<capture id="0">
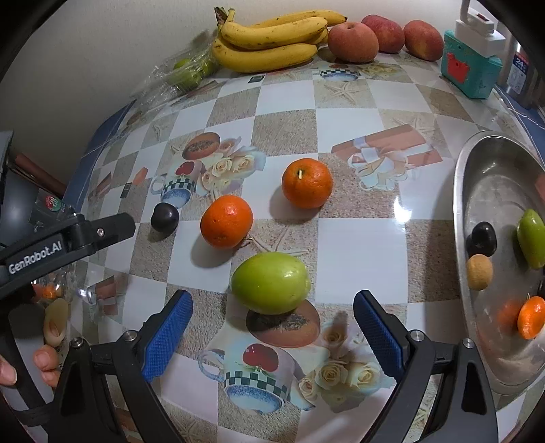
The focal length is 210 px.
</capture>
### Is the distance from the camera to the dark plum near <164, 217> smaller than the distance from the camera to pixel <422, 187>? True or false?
False.

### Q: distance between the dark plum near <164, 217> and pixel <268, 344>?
14.1 cm.

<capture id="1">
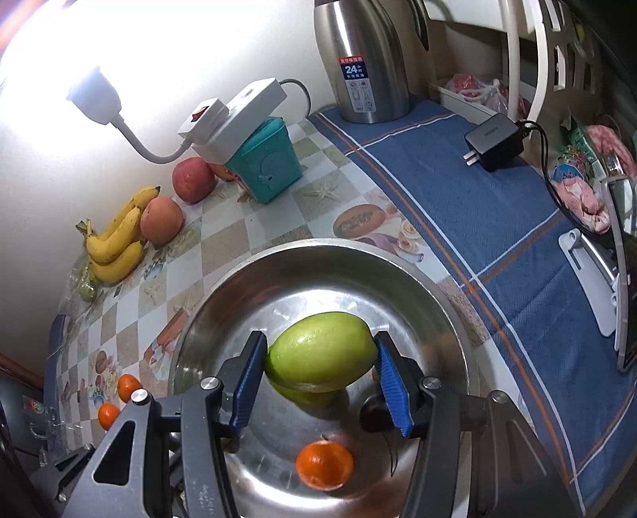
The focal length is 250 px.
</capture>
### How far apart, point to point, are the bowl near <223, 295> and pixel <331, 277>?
9.6 cm.

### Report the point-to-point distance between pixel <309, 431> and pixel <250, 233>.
21.3 cm.

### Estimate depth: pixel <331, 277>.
20.1 cm.

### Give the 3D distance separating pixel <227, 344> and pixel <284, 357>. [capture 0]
4.5 cm.

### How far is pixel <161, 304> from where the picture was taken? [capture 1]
26.6 cm.

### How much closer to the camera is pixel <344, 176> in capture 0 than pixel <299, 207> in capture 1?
11.1 cm.

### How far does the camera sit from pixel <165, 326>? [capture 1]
24.8 cm.

